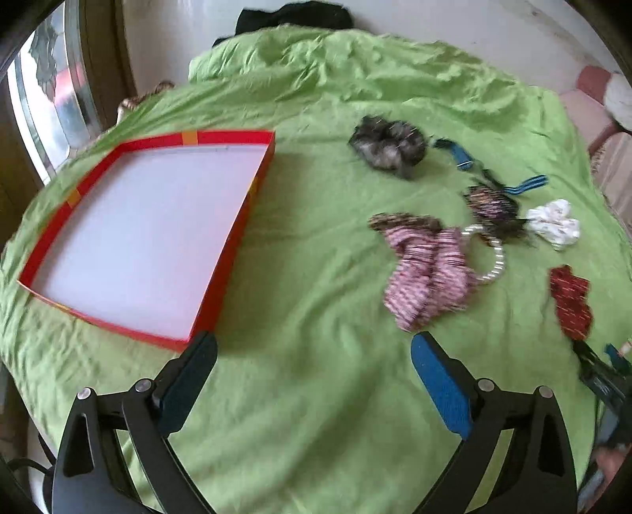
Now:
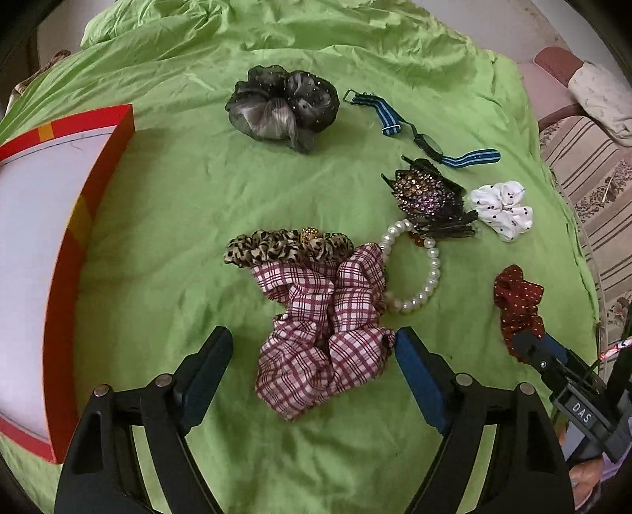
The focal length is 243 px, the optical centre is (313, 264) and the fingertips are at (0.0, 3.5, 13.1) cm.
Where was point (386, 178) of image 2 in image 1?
[463, 194]
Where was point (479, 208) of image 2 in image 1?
[534, 222]
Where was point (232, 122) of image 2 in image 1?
[356, 154]
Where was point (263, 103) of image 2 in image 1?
[377, 142]
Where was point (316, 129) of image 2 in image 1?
[412, 163]
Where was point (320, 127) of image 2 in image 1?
[415, 162]
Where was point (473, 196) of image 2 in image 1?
[529, 214]
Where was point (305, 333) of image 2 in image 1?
[420, 265]
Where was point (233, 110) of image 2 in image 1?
[356, 145]
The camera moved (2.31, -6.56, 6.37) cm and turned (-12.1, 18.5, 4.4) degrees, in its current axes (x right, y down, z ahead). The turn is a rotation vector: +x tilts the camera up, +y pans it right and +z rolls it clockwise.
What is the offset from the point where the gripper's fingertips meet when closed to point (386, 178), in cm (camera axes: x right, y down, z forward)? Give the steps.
Same point in image 1: (463, 194)
Lens distortion: too large to triangulate
Depth by eye ≈ 16.3 cm
Right of the camera ≈ 5.3 cm
Down from the camera ≈ -6.2 cm
From the fingertips = (right, down, depth) - fingertips = (5.3, -6.2, 16.3) - (0.0, 3.5, 13.1) = (5.3, -9.7, 3.2) cm
Between the fingers? no
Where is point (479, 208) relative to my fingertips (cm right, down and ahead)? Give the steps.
Same point in image 1: (534, 222)
Lens distortion: too large to triangulate
Depth by eye ≈ 21.4 cm
Right of the camera ≈ 18.0 cm
Down from the camera ≈ -6.0 cm
From the fingertips = (right, down, depth) - fingertips = (18.0, -6.0, 21.4) - (0.0, 3.5, 13.1) = (18.0, -9.5, 8.3) cm
Between the fingers? no
